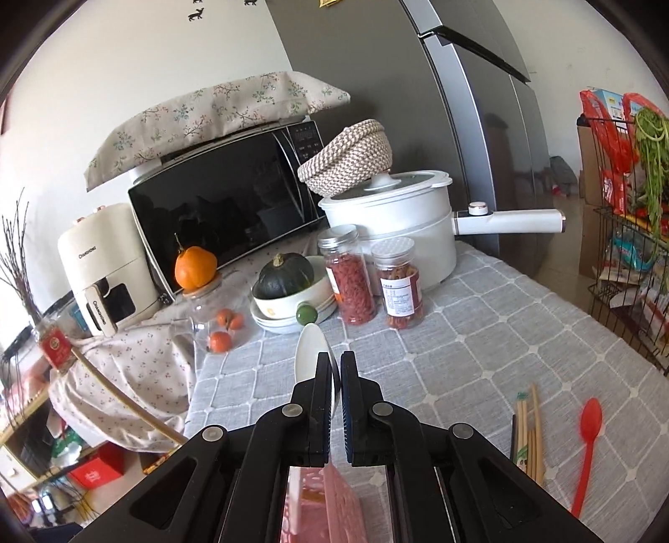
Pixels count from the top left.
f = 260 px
### What's the camera depth reading for point (244, 487)?
I'd say 4.5 cm.

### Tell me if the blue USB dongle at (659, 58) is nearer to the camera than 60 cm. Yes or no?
I don't see the blue USB dongle anywhere in the frame.

### Locate the microwave and estimate the distance from the camera (cm).
(226, 216), 48.4 cm

### Can you estimate how far point (430, 280) is from the white pot at (393, 216)?
I'd say 12.5 cm.

### Could you tell me how far apart point (185, 134) and the squash at (289, 287) really are?
Looks like 37.1 cm.

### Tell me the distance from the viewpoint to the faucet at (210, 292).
This photo doesn't show any faucet.

